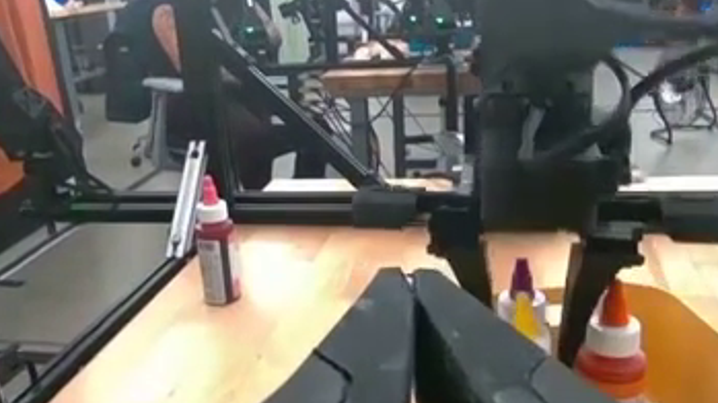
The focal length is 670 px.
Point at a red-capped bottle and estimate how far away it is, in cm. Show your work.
Pixel: (217, 239)
Endpoints: (208, 175), (224, 304)
Apparent size = √((224 - 208)² + (304 - 175)²) = 130 px
Real size ≈ 12.2 cm
Depth = focal length · real size / apparent size = 670 · 12.2 / 130 = 62.9 cm
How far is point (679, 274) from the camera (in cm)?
62.6
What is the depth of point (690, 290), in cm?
59.4
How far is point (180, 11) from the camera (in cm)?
77.0
